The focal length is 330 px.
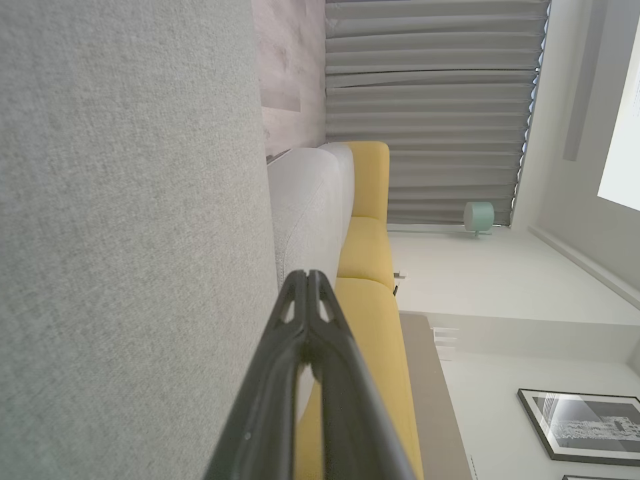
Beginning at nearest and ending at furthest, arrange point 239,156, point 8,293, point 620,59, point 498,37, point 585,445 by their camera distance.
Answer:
point 8,293
point 239,156
point 585,445
point 620,59
point 498,37

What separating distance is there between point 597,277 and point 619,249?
0.839 ft

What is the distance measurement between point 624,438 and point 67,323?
2.177 metres

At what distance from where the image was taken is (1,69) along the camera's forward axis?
9.0 cm

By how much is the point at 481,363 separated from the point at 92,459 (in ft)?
7.331

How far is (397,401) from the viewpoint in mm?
995

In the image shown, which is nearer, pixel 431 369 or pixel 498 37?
pixel 431 369

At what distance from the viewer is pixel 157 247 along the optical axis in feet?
0.522

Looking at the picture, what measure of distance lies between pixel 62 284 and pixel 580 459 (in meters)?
1.968

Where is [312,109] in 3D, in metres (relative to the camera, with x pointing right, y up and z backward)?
(-0.066, 1.061, -2.679)

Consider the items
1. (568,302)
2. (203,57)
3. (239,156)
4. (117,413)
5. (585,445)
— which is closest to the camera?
(117,413)

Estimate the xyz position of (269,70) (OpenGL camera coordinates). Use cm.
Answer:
(-23.8, 78.7, -152.4)

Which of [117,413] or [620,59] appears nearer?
[117,413]

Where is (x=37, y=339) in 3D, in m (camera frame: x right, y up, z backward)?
(-0.094, -0.033, -0.100)

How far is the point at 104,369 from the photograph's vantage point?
0.416ft

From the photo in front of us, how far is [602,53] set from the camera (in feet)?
8.881

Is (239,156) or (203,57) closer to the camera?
(203,57)

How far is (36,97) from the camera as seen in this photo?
100 millimetres

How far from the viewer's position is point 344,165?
6.756 feet

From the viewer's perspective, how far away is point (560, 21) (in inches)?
115.84

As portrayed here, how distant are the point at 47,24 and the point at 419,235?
3.507 m

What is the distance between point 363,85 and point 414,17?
0.730 m

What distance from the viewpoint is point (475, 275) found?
8.285 feet
